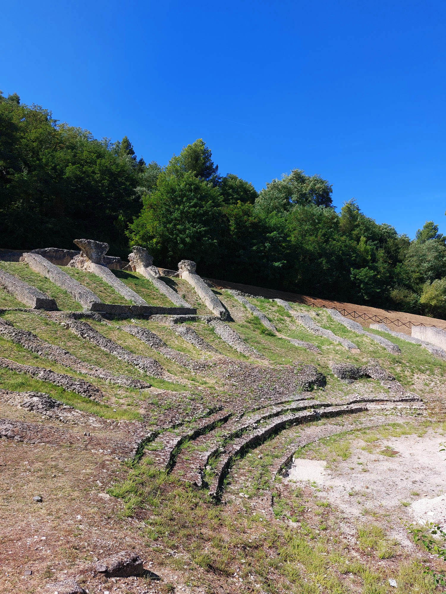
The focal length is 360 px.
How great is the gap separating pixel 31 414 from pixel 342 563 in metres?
5.80

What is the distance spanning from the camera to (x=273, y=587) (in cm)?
430

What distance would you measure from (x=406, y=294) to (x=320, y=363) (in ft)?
88.9

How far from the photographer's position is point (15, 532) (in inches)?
149

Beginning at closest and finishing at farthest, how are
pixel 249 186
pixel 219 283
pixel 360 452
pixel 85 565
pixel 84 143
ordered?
pixel 85 565 → pixel 360 452 → pixel 219 283 → pixel 84 143 → pixel 249 186

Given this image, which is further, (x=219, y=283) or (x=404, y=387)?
(x=219, y=283)

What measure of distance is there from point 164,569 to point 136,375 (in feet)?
23.4

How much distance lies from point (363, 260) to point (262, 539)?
37.7 m

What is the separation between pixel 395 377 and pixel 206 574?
13.0 metres

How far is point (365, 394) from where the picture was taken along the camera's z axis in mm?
13391

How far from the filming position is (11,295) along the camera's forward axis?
14.1 meters

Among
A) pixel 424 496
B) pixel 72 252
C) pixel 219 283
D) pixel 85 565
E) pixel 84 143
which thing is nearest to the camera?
pixel 85 565

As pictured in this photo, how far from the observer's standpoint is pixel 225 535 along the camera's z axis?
16.6 ft

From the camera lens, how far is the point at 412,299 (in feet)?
122

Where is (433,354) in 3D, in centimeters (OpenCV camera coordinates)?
(1069, 294, 1844)

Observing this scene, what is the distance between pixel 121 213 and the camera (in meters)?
35.0

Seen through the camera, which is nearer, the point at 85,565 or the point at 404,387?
the point at 85,565

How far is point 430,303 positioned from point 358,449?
107 feet

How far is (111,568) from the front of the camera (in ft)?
11.2

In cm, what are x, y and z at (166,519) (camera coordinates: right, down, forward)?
(-75, 298, 486)

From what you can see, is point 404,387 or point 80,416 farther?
point 404,387

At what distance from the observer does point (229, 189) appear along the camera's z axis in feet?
141

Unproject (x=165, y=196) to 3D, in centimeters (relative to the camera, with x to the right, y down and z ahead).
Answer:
(-456, -795, 2875)
